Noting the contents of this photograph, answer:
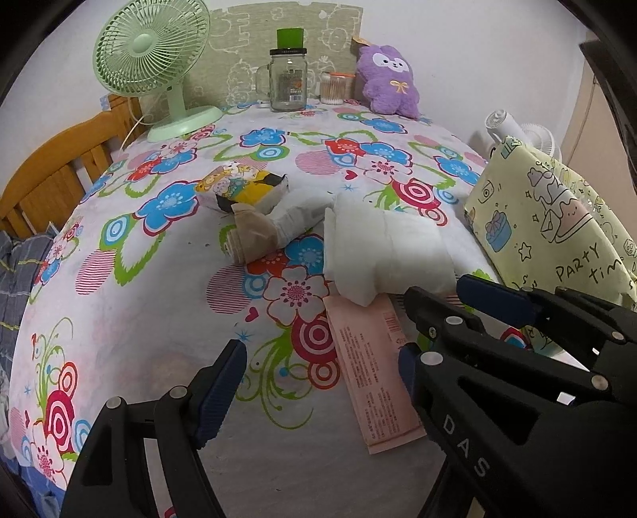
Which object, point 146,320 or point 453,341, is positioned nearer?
point 453,341

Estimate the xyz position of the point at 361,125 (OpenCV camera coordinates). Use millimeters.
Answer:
(69, -264, 362)

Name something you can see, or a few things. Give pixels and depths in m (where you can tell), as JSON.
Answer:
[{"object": "white soft pack", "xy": [383, 251], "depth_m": 0.142}, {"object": "wooden chair", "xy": [60, 171]}, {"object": "flat pink packet", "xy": [371, 367], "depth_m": 0.117}]

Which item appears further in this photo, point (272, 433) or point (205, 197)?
point (205, 197)

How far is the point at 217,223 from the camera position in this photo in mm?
192

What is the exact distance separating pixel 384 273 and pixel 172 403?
122 millimetres

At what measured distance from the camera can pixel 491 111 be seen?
1.793ft

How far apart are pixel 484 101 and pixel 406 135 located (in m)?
0.554

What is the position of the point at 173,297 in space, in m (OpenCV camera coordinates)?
(-0.102, 0.013, 0.147)

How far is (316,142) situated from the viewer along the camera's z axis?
0.985 ft

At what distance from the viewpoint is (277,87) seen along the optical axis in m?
0.361

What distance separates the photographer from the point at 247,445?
0.099m

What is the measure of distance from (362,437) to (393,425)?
0.018 meters

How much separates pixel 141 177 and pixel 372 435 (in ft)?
1.272

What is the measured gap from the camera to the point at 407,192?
233mm

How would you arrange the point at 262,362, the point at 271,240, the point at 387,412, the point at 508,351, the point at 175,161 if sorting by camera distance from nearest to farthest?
the point at 508,351
the point at 387,412
the point at 262,362
the point at 271,240
the point at 175,161

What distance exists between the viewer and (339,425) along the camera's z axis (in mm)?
108

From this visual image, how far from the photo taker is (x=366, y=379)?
0.372 ft
